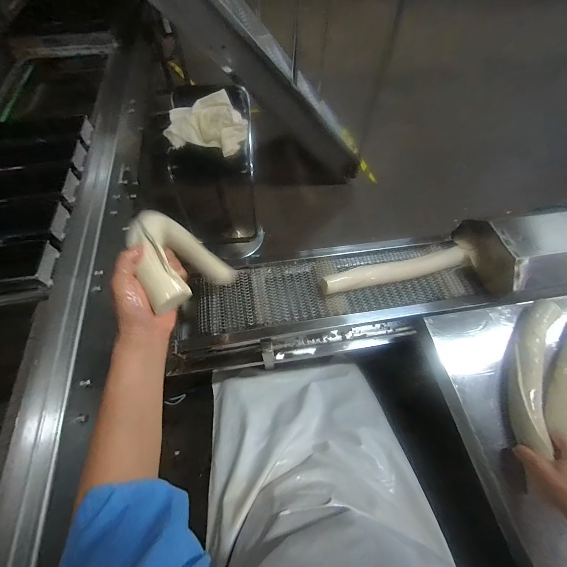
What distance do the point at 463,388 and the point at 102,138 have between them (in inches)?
43.32

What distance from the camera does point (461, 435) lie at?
1.651 ft

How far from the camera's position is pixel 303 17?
1787mm

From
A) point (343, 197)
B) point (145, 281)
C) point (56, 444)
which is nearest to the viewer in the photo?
point (145, 281)

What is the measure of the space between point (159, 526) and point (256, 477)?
0.29 meters

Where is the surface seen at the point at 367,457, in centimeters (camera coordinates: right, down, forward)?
(16.6, 34.5, 52.1)

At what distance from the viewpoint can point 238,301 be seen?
613 mm

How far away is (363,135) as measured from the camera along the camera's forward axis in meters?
2.11

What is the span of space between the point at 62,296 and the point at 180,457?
36.73 inches

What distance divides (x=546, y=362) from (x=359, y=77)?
2.09m

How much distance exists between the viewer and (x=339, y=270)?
26.27 inches

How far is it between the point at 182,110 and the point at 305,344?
3.570 feet

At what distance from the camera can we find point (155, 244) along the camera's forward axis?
344 millimetres

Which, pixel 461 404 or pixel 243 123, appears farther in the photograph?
pixel 243 123

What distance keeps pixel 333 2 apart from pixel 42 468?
2475mm

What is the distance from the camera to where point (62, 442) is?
0.43 m

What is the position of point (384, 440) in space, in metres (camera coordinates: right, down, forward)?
(0.211, 0.328, 0.549)

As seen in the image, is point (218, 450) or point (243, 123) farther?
point (243, 123)

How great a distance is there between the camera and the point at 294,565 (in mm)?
234

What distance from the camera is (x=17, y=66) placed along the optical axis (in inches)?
37.76

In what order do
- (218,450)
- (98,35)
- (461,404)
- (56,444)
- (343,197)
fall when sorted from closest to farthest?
(56,444)
(461,404)
(218,450)
(98,35)
(343,197)

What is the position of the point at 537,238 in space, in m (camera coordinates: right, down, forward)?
(0.744, -0.130, 0.770)

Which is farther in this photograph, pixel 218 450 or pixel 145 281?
pixel 218 450
